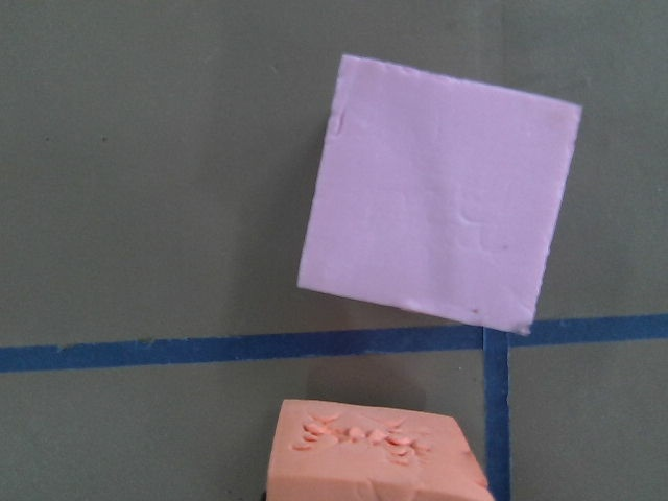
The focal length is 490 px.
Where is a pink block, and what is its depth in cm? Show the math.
Location: (444, 169)
Edge pixels: (320, 170), (555, 220)
Apparent span = √((555 - 320)² + (220 - 170)²) = 240 px
Real span ≈ 6.1 cm
Depth = focal length · real span / apparent span = 490 · 6.1 / 240 = 12.5 cm
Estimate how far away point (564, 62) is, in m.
0.18
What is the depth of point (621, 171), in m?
0.18
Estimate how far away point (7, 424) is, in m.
0.19
